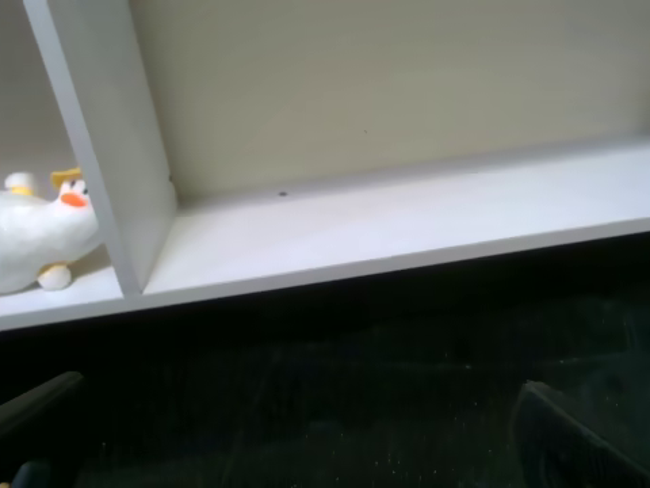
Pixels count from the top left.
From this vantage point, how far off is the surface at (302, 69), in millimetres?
403
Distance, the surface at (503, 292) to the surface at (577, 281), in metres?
0.073
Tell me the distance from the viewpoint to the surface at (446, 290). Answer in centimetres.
43.4
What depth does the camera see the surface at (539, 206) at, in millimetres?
368
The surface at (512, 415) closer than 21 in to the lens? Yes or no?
yes
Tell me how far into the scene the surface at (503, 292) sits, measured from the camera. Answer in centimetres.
42.4
